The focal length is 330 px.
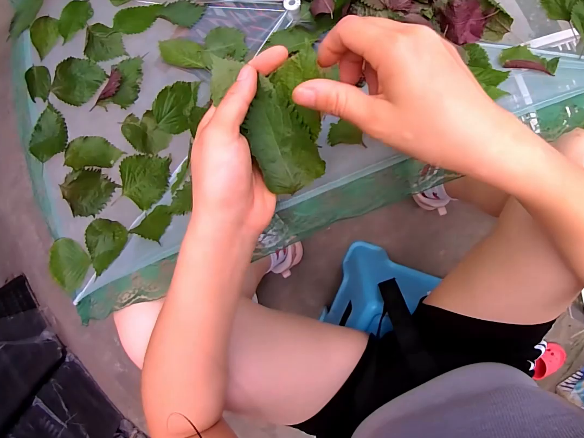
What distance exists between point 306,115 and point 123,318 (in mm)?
271

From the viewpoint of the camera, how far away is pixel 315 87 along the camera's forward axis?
0.189 metres

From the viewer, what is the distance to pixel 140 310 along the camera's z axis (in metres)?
0.305

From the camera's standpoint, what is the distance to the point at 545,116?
0.206 metres

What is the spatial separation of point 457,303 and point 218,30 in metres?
0.510

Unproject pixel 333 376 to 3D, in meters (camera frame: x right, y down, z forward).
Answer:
(0.045, 0.211, 0.408)

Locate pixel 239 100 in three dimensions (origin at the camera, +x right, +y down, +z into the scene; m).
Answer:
(-0.038, -0.077, 0.210)

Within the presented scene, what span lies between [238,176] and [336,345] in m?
0.319

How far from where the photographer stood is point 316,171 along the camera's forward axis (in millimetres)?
245

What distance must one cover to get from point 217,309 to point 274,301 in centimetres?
61.3

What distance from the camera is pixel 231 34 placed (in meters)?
0.428

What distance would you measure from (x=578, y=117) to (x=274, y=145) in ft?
1.953

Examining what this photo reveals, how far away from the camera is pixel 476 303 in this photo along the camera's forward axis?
355 millimetres

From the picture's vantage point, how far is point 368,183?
0.830 ft

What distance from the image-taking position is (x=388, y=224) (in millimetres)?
765

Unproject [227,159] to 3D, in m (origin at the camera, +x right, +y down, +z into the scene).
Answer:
(-0.042, -0.037, 0.205)

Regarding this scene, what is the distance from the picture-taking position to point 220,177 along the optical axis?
0.206 metres
